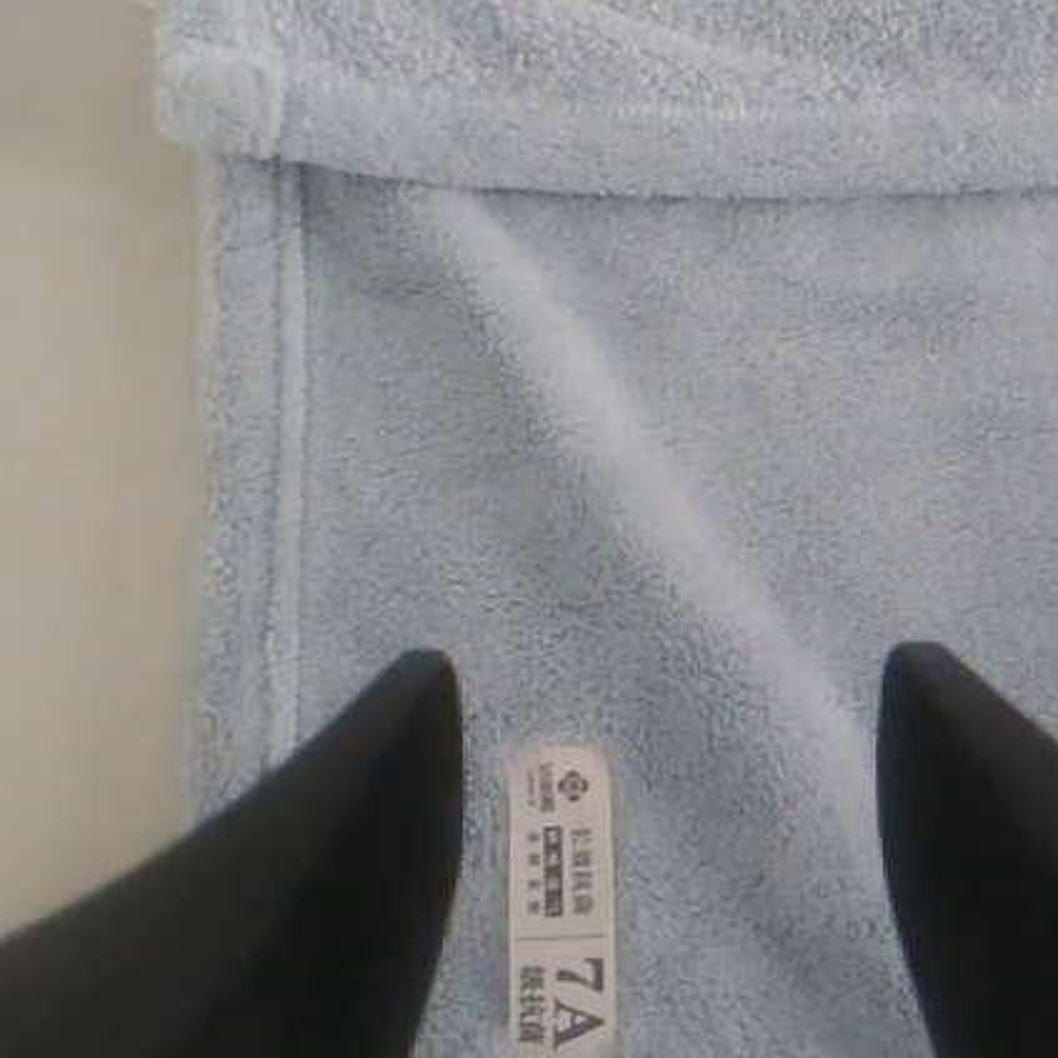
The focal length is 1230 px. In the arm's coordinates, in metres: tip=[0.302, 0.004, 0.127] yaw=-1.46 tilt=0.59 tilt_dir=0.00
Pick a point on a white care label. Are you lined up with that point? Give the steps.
White care label: at (564, 906)
Going straight down, the gripper lands at: (635, 768)
Gap right in the picture ≈ -0.014 m
Gap up in the picture ≈ -0.026 m
Picture right, in the arm's axes = (cos(yaw), sin(yaw)) = (cos(-1.46), sin(-1.46)) = (0.111, -0.994)
Picture up, in the arm's axes = (-sin(yaw), cos(yaw)) = (0.994, 0.111)
Move = gap right * picture right + gap up * picture up = -0.014 * (0.111, -0.994) + (-0.026) * (0.994, 0.111) = (-0.027, 0.011) m
Goal = tip + move = (0.302, 0.004) + (-0.027, 0.011) = (0.275, 0.015) m
Distance to move = sqrt((-0.027)^2 + 0.011^2) = 0.029 m
Lined up (within 0.02 m)? 0.029 >= 0.02, so no
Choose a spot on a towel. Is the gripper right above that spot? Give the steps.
Towel: at (931, 418)
Going straight down, the gripper lands at: (635, 768)
Gap right in the picture ≈ 0.064 m
Gap up in the picture ≈ 0.074 m
Picture right, in the arm's axes = (cos(yaw), sin(yaw)) = (cos(-1.46), sin(-1.46)) = (0.111, -0.994)
Picture up, in the arm's axes = (-sin(yaw), cos(yaw)) = (0.994, 0.111)
Move = gap right * picture right + gap up * picture up = 0.064 * (0.111, -0.994) + 0.074 * (0.994, 0.111) = (0.081, -0.055) m
Goal = tip + move = (0.302, 0.004) + (0.081, -0.055) = (0.383, -0.051) m
Distance to move = sqrt(0.081^2 + (-0.055)^2) = 0.098 m
Lined up (within 0.02 m)? 0.098 >= 0.02, so no
